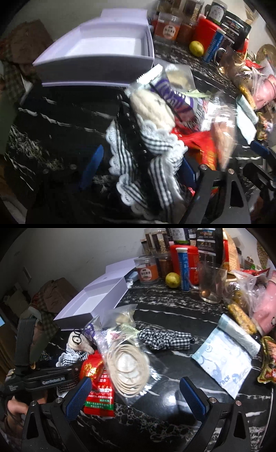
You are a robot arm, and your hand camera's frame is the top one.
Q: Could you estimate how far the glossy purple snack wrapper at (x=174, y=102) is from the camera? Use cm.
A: 11.1 centimetres
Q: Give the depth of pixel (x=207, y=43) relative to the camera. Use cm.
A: 23.8 centimetres
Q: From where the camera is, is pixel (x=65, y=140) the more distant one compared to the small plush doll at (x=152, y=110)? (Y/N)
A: Y
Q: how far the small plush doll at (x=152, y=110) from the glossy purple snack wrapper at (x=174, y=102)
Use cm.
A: 4.1 centimetres
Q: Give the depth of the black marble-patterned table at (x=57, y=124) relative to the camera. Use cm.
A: 12.2 centimetres
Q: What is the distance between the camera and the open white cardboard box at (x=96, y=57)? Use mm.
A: 119 millimetres
